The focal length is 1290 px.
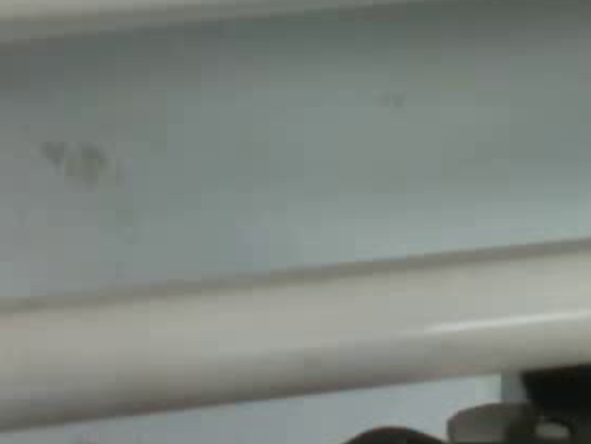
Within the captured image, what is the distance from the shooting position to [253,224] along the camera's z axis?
39.9 cm

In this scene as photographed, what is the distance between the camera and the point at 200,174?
15.99 inches

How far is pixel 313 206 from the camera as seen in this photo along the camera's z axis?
402 millimetres

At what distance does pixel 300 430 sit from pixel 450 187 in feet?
0.300

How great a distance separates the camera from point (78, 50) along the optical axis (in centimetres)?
42.7

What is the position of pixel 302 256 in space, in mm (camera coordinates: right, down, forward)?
(2, 10, 394)

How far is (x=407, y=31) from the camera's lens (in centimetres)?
43.5

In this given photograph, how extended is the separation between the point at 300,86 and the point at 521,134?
0.073 metres

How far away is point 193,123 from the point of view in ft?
1.360

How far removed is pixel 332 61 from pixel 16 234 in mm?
117

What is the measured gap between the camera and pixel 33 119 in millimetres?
414

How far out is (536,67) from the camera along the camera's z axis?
429 mm

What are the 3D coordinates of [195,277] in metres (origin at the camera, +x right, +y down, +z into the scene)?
(-0.030, 0.017, 0.390)

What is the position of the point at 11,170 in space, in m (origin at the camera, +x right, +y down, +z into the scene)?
(-0.088, -0.016, 0.405)

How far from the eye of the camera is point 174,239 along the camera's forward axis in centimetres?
39.6
